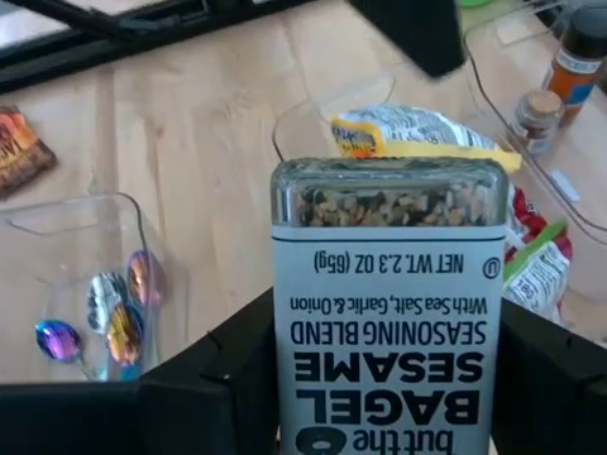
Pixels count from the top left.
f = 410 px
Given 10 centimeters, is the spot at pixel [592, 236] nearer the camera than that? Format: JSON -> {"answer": false}
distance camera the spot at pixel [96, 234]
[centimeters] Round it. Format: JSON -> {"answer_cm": 44}
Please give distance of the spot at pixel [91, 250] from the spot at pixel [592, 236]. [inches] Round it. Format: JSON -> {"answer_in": 19}
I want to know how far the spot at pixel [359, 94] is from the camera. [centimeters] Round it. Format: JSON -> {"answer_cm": 48}
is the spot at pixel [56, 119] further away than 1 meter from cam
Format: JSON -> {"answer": false}
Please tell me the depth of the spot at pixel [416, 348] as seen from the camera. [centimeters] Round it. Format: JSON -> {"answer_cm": 7}
